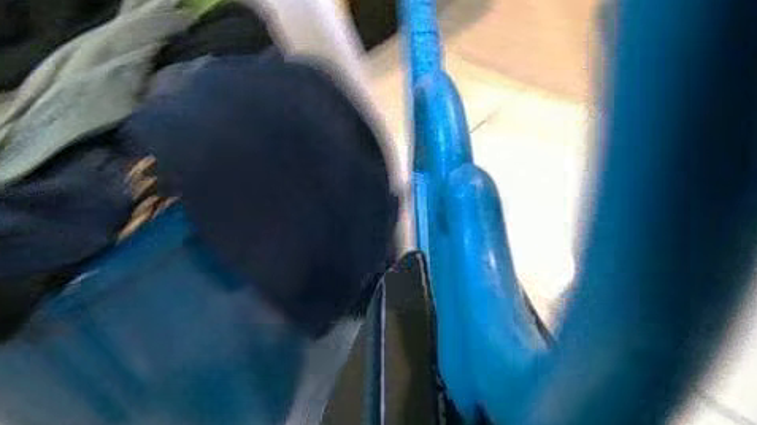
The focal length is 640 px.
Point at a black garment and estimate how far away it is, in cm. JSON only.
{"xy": [267, 153], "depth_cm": 28.9}
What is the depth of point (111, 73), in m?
0.30
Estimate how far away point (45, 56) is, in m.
0.33
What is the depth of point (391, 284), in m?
0.09
